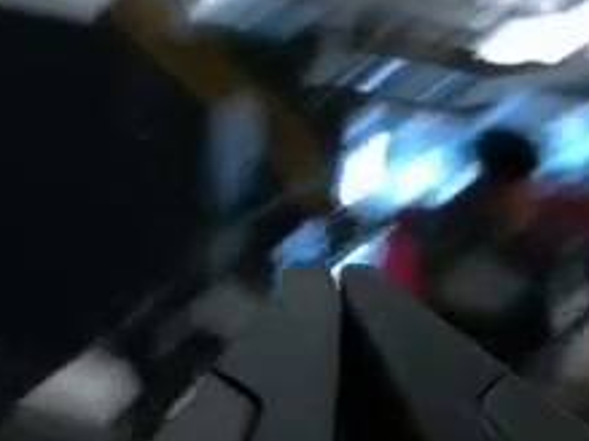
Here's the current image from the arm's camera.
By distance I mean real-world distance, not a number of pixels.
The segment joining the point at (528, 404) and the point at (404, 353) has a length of 13 millimetres.
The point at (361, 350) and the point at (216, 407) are 20 millimetres apart.
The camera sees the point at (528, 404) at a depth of 71 millimetres.
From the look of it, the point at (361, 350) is 86 millimetres from the camera.
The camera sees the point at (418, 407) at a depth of 71 millimetres.
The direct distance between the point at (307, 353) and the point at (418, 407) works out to 13 millimetres.
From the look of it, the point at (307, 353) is 81 millimetres from the camera.
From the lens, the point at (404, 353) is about 80 millimetres away.
